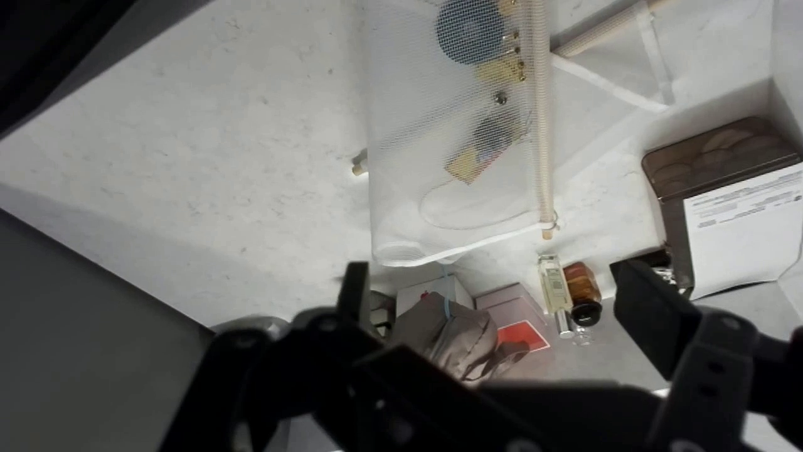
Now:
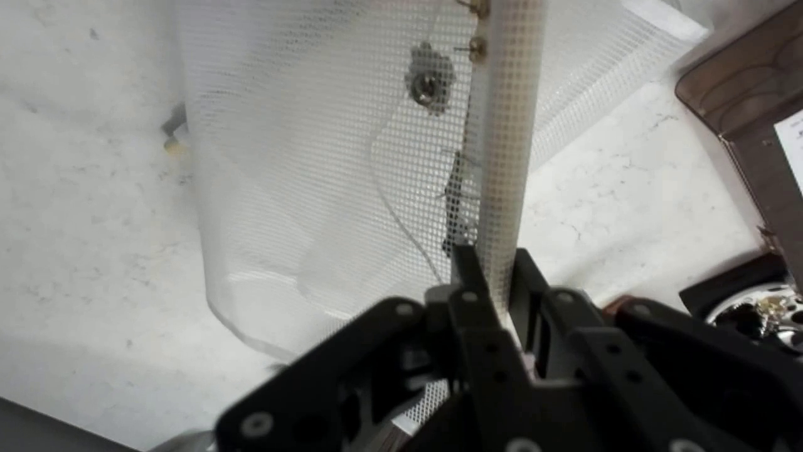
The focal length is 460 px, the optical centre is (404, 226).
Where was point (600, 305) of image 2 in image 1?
[562, 266]
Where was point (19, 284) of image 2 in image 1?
[186, 201]
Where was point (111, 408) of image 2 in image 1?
[202, 292]
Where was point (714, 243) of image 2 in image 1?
[636, 239]
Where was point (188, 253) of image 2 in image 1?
[319, 199]
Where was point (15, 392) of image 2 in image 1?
[133, 273]
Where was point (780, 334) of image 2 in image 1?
hidden
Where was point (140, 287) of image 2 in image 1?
[273, 215]
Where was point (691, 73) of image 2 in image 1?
[651, 154]
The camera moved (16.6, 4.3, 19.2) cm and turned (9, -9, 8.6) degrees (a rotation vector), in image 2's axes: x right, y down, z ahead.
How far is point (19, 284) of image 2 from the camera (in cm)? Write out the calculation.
Match in image 1: (186, 201)
Lens distortion: small
With the camera's turn undone = (186, 201) rotated by (-9, 9, -8.6) degrees = (271, 299)
Shift in x = 271 − 19 = 252 px
Pixels from centre = 271 − 404 = -133 px
Depth = (focal length × move right − pixels from centre × move ahead) ÷ shift = (460 × 16.6 − (-133) × 19.2) ÷ 252 = (7636 − (-2553.6)) ÷ 252 = 10189.6 ÷ 252 = 40.4 cm
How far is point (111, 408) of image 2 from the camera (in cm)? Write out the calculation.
Match in image 1: (202, 292)
Lens distortion: small
With the camera's turn undone = (202, 292) rotated by (-9, 9, -8.6) degrees = (294, 387)
Shift in x = 294 − 111 = 183 px
Pixels from centre = 294 − 404 = -110 px
Depth = (focal length × move right − pixels from centre × move ahead) ÷ shift = (460 × 16.6 − (-110) × 19.2) ÷ 183 = (7636 − (-2112)) ÷ 183 = 9748 ÷ 183 = 53.3 cm
